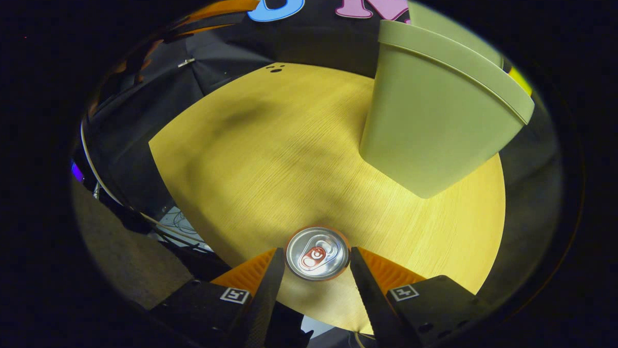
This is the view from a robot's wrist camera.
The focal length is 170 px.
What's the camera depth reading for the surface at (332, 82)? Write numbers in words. Nineteen inches
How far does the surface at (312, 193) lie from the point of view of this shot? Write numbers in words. Ten inches
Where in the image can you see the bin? (431, 121)
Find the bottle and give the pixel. Bottle not visible
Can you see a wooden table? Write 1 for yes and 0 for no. 1
